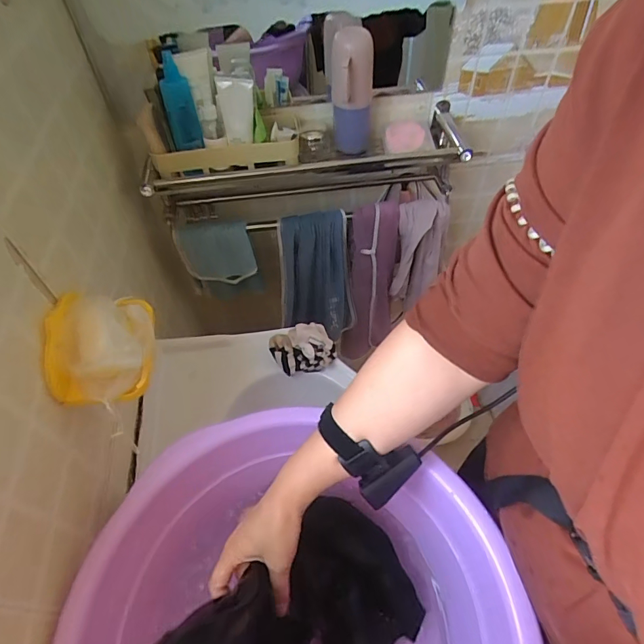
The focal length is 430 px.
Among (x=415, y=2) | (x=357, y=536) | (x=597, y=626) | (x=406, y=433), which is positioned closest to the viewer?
(x=597, y=626)

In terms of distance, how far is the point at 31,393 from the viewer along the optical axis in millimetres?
426

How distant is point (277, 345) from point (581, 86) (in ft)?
1.929

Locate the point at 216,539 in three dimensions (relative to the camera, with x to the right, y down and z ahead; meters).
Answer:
(-0.137, 0.283, 0.554)

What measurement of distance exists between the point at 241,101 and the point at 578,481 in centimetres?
69.7

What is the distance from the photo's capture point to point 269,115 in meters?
0.758

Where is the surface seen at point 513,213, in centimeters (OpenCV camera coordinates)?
(12.8, -7.3, 28.4)

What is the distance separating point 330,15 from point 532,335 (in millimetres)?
658

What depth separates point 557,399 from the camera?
11.02 inches

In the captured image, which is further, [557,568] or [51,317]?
[51,317]

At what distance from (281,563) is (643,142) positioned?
436 millimetres

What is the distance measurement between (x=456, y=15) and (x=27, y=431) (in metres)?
0.839

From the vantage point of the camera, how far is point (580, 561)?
314 millimetres

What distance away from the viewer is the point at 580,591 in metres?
0.309

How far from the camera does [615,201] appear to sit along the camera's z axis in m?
0.221

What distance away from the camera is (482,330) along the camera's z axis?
0.330 metres

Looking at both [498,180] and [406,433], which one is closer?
[406,433]

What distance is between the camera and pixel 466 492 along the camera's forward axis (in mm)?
433

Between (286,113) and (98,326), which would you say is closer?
(98,326)

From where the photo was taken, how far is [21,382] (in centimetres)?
41.5

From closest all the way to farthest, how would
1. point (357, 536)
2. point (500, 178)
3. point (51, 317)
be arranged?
point (51, 317) < point (357, 536) < point (500, 178)

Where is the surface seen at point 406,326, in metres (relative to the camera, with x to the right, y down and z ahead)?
(0.077, 0.004, 0.387)

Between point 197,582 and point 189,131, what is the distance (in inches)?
26.06
